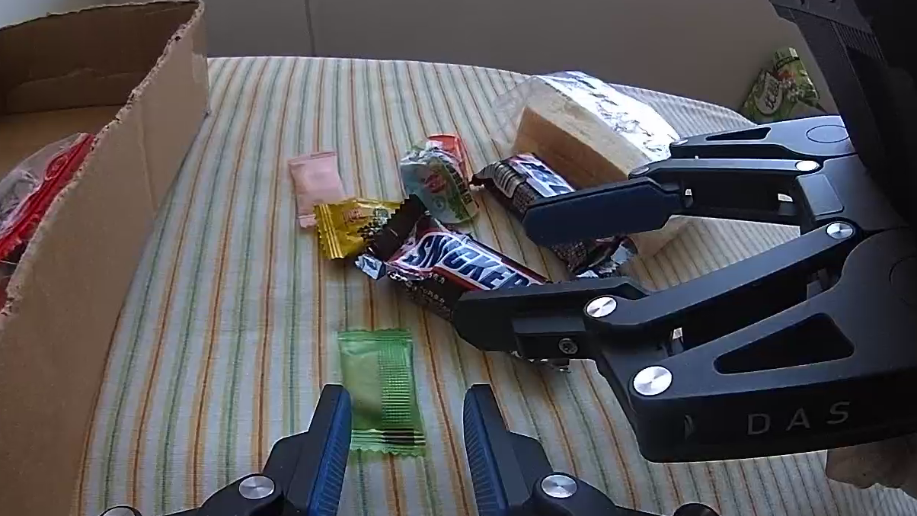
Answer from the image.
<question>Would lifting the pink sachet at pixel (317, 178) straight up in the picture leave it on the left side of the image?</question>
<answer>Yes.</answer>
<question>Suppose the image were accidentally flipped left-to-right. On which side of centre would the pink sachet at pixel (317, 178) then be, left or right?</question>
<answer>Right.</answer>
